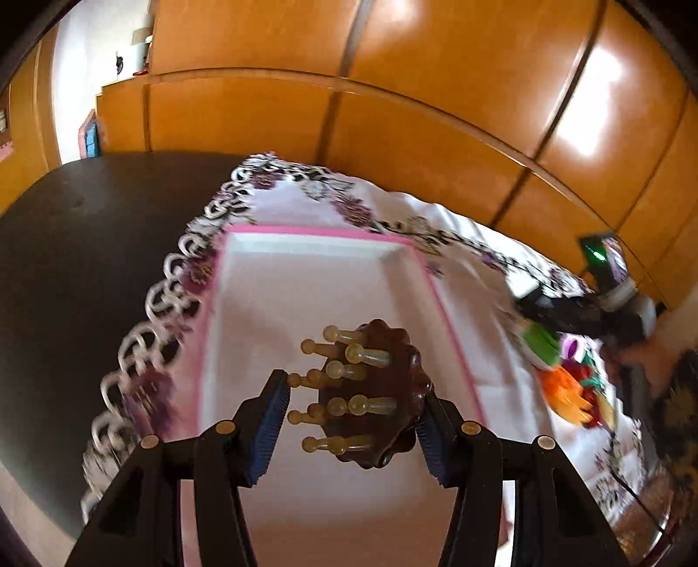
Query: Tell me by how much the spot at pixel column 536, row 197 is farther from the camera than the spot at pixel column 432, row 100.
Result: About 10.2 cm.
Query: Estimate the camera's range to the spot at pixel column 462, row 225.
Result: About 41.8 cm.
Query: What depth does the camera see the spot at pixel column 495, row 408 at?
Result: About 21.1 cm.
